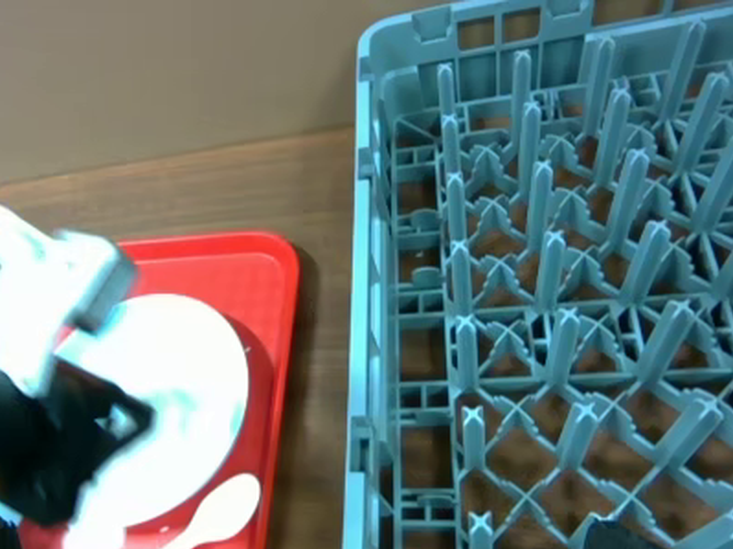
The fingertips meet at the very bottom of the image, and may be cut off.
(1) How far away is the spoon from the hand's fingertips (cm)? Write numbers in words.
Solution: Thirty-one centimetres
